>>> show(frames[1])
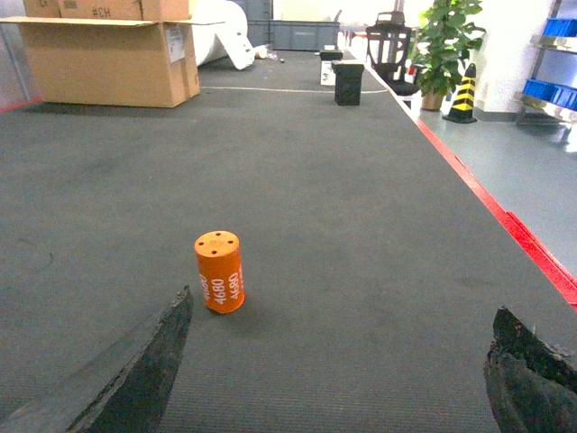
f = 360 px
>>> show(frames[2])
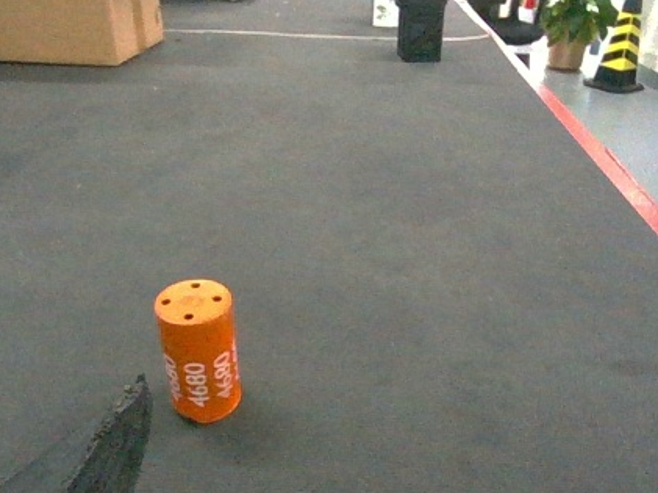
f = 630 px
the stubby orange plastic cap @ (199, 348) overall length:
91 mm.
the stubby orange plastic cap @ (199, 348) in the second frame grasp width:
43 mm.
